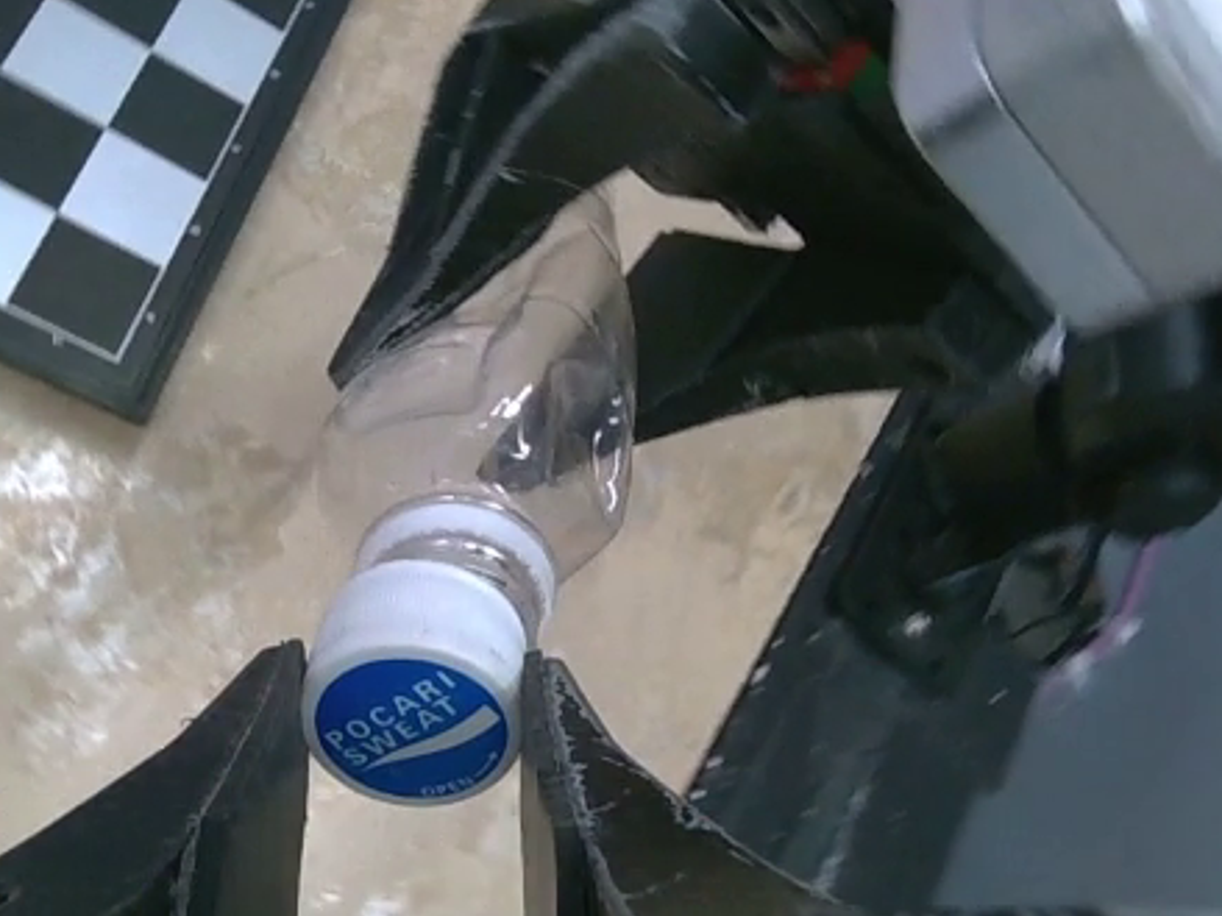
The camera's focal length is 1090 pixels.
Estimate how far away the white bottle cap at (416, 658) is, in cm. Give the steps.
Real size ≈ 3.1 cm
Edge pixels: (404, 803), (424, 562)
Size in the image = sqrt((424 - 404)^2 + (803 - 562)^2) = 242 px
Depth = focal length * real size / size in the image = 1090 * 3.1 / 242 = 14.0 cm
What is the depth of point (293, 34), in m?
0.389
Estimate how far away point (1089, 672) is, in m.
0.503
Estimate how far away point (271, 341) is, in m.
0.376
